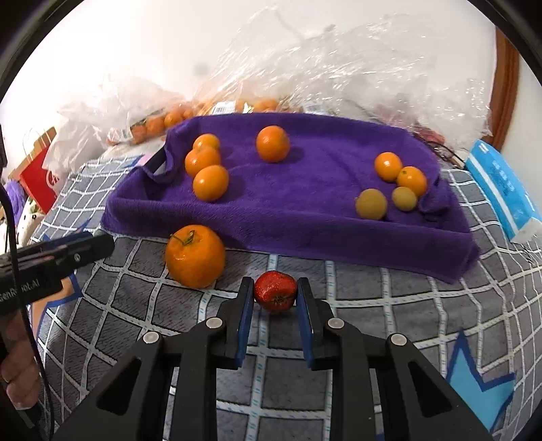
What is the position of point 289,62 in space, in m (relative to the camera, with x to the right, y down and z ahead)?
(0.025, -0.289, 0.273)

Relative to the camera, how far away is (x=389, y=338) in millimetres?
65

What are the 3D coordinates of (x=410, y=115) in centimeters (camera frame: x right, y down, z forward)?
(20.5, -17.6, 23.1)

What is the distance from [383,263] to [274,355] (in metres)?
0.099

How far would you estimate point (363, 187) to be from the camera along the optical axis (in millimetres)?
195

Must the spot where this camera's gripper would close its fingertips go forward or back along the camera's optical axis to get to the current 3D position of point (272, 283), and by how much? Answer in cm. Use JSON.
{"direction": "back", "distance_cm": 2.2}

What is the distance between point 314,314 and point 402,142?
26.9 cm

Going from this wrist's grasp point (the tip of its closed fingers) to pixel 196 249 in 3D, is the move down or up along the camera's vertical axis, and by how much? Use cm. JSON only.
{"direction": "up", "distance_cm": 2.5}

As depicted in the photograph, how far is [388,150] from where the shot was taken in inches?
9.55

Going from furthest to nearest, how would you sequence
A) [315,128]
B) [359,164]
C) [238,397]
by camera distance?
[315,128], [359,164], [238,397]

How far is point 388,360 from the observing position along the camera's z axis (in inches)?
2.26

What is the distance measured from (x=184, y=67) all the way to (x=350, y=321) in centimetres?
53.5

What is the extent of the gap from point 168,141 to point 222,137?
8.1 centimetres

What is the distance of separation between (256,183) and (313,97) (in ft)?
0.598

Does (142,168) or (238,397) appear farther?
(142,168)

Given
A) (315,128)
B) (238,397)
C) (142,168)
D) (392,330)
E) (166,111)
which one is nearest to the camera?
(238,397)

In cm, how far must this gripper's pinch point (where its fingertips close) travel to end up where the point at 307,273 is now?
2.8

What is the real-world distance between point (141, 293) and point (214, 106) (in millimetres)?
341

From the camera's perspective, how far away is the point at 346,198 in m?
0.189

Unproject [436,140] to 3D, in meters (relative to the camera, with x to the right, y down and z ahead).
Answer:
(0.274, -0.153, 0.250)

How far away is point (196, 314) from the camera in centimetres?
12.5

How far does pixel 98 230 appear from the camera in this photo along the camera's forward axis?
0.167 meters

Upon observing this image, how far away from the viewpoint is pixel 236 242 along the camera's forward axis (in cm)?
15.3

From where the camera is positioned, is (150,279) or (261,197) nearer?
(150,279)

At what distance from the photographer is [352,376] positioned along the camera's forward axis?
5.0 centimetres

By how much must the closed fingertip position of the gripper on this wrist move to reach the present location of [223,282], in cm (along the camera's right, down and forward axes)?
(-3.7, 0.0, 1.2)

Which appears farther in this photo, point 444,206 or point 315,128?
point 315,128
